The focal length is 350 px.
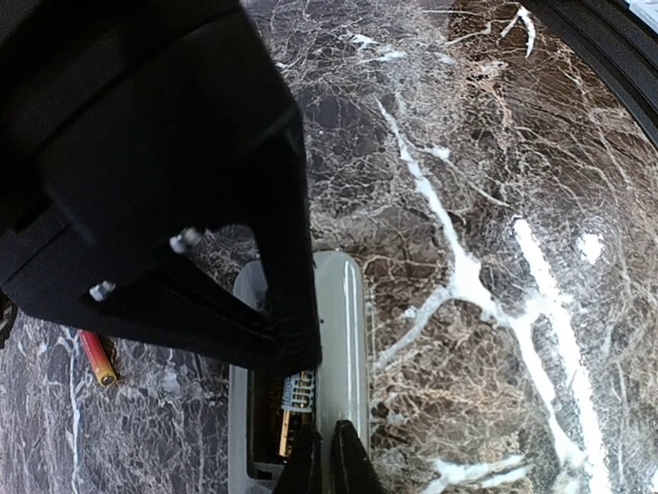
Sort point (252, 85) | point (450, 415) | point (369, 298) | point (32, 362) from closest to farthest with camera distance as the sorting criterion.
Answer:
1. point (252, 85)
2. point (450, 415)
3. point (369, 298)
4. point (32, 362)

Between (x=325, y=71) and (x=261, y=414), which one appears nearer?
(x=261, y=414)

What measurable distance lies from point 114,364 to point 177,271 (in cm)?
11.6

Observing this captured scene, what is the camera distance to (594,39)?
0.135 metres

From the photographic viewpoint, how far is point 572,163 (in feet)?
0.387

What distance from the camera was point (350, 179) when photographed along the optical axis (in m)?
0.152

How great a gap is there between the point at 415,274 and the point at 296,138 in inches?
3.63

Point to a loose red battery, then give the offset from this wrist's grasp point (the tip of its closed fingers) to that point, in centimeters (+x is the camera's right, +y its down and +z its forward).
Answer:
(98, 358), offset (-11.9, 0.4, 6.2)

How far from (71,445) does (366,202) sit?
0.702ft

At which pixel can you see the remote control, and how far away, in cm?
[341, 340], 10.7 cm

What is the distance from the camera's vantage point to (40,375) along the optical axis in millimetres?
181

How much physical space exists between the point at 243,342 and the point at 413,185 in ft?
0.306

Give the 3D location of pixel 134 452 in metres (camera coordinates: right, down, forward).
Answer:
(-0.090, 0.098, 0.135)

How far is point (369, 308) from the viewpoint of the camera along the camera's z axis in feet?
0.416

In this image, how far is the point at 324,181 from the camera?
157 mm

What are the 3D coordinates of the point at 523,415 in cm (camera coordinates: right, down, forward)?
(6.6, 5.4, 9.3)

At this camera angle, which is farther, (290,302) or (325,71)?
(325,71)

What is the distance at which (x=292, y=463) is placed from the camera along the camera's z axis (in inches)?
2.73

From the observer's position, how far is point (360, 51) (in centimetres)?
18.7
